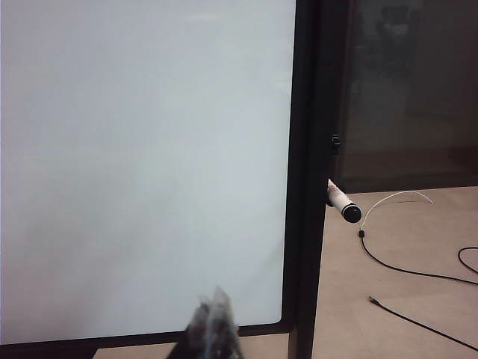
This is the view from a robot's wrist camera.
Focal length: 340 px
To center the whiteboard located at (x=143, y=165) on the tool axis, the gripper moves 87mm left and 70mm down.
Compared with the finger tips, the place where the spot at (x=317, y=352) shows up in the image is lower.
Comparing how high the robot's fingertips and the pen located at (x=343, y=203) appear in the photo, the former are lower.
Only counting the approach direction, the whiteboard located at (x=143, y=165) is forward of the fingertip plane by 206mm.
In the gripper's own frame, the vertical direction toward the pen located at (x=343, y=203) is down.
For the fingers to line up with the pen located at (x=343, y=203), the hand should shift 92mm right.
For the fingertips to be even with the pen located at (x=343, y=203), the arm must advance 182mm.
